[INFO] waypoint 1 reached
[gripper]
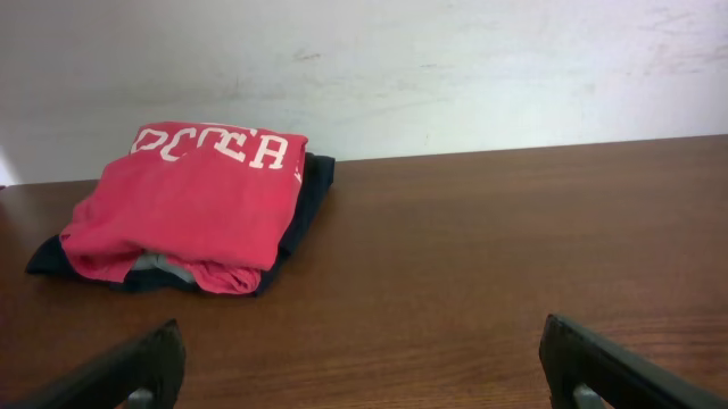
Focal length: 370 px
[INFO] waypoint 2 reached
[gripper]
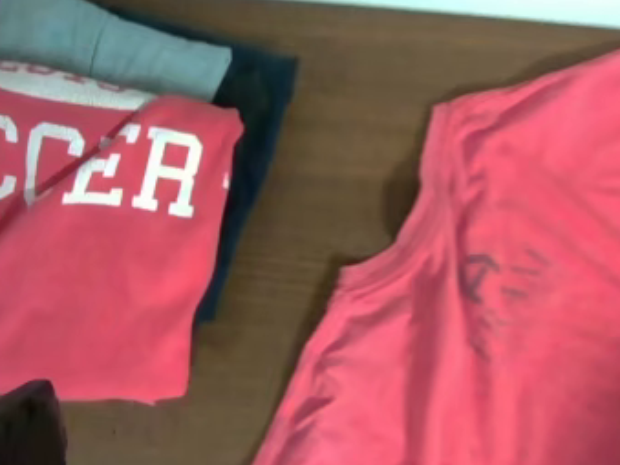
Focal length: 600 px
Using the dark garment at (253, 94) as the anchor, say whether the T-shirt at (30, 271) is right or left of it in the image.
Left.
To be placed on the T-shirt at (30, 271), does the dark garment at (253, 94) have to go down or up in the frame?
Down.
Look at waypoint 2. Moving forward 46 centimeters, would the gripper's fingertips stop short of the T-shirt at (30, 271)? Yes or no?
No.
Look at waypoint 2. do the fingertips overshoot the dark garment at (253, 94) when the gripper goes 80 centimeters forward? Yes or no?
Yes.
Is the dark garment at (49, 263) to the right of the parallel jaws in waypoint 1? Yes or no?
No.
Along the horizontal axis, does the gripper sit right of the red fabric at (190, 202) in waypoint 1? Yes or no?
Yes.
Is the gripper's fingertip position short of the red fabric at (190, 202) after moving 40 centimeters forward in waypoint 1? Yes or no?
No.
